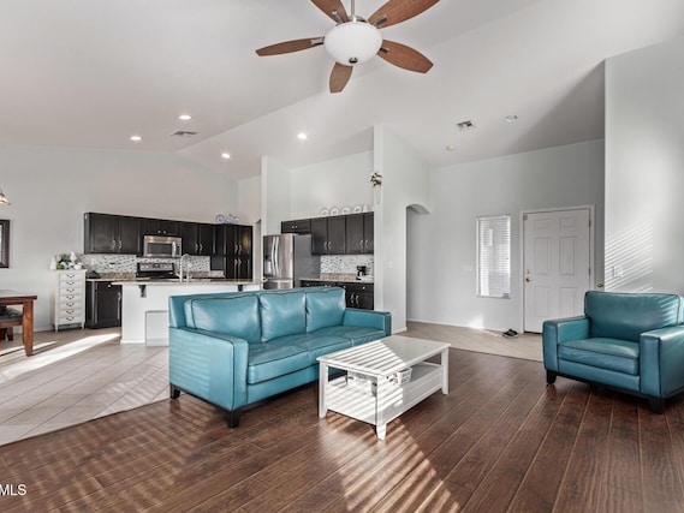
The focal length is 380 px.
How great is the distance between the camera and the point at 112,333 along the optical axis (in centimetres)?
593

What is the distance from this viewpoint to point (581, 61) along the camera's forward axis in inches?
167

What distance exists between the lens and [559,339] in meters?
3.62

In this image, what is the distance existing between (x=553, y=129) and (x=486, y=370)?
11.9ft

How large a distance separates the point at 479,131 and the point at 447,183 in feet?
4.54

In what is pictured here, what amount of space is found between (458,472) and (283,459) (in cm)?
99

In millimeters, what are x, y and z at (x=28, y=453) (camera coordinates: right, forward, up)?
(-1890, 2180, -1187)

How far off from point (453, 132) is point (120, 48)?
4.56 metres

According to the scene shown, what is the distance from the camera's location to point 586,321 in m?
3.89

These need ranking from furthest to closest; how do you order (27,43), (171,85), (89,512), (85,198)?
(85,198), (171,85), (27,43), (89,512)

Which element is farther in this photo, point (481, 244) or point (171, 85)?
point (481, 244)

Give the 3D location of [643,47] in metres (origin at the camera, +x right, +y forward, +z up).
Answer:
(3.09, 4.00, 2.15)

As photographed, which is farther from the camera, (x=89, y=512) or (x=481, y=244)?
(x=481, y=244)

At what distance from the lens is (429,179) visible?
726 cm

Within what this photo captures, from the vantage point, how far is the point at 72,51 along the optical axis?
11.4ft

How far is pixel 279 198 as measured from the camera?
25.6 feet

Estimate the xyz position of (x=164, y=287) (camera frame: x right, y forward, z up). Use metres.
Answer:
(-2.55, 5.26, -0.45)

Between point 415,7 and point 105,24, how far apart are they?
2663mm

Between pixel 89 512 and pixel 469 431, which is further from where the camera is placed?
pixel 469 431

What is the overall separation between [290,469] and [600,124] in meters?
5.75

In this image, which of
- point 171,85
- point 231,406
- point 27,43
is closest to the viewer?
point 231,406

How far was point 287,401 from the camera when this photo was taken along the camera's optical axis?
10.2 ft

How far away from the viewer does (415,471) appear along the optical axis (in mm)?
2112
